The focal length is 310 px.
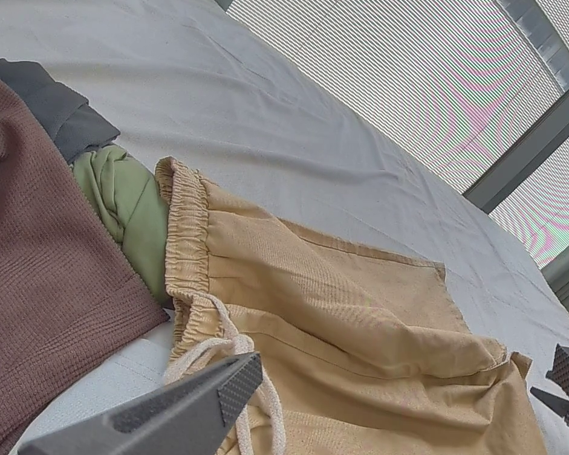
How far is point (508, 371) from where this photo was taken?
326 millimetres

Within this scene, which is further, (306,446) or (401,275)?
(401,275)

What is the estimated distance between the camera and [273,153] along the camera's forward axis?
1.545 ft

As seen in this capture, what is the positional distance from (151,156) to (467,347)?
401 mm

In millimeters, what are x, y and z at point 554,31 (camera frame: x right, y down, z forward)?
(1037, -821, 794)

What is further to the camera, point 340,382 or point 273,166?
point 273,166

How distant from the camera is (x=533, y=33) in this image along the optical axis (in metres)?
0.826

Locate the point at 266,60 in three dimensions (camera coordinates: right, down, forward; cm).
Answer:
(-6.9, -44.0, 79.6)

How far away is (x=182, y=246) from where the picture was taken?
23.0cm

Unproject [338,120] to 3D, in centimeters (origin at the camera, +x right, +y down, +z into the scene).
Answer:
(13.3, -28.6, 80.4)

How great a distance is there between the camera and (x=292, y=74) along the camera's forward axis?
2.760 ft

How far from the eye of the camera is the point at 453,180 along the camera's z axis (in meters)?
1.288

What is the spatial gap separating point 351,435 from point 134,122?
14.64 inches

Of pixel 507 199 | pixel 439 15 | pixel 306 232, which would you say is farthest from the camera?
pixel 507 199

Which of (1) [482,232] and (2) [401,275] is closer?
(2) [401,275]

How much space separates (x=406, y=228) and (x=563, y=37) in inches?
47.56

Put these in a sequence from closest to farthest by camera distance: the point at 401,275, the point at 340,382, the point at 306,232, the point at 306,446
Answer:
the point at 306,446 < the point at 340,382 < the point at 306,232 < the point at 401,275

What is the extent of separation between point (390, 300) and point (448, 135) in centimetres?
106.0

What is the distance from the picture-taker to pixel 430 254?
1.844ft

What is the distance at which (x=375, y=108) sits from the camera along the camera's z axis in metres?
1.125

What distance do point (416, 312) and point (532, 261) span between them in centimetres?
125.6

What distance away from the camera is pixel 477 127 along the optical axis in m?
1.115

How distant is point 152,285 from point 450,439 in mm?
312
